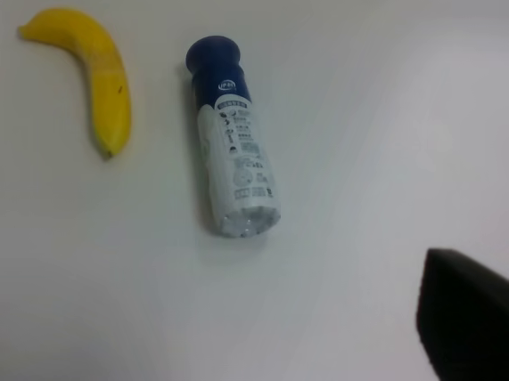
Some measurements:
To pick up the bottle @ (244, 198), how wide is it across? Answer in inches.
The bottle @ (244, 198): about 1.8 inches.
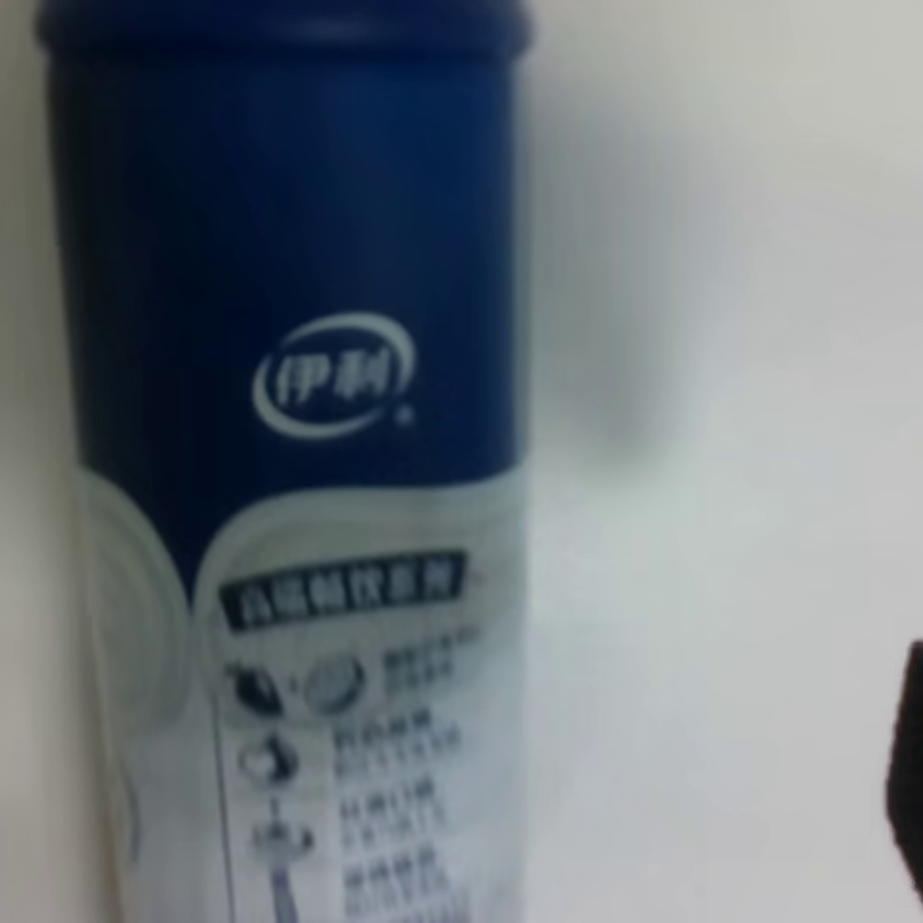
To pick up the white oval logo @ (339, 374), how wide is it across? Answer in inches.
The white oval logo @ (339, 374): about 0.4 inches.
